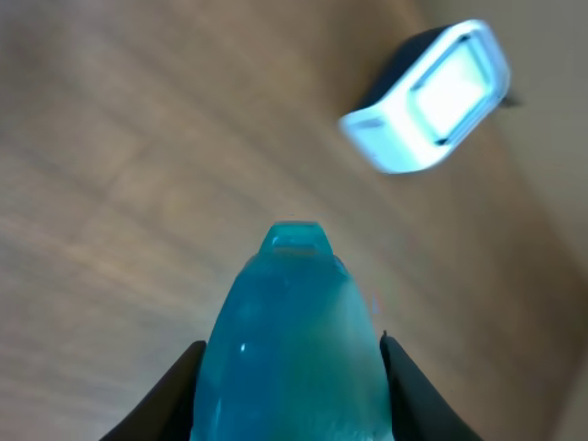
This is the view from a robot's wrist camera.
Tell me by how much point (482, 107) is farther from the camera than point (132, 299). Give it in inches. Number only. 2.7
Tell me which of the white barcode scanner at (429, 99) and point (5, 216) is more distant from the lens. white barcode scanner at (429, 99)
Say the depth of point (312, 346). Give it in inches. Number only. 2.7
Along the viewing direction, how far away is point (0, 87) (inches)? Number only. 9.5
As seen in the photo, which lies farther from the camera: point (103, 391) or point (569, 77)? point (569, 77)
